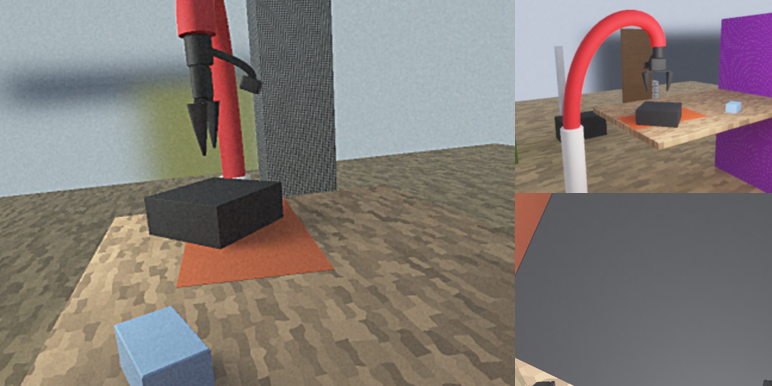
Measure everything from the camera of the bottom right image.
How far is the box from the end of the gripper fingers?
Approximately 69mm
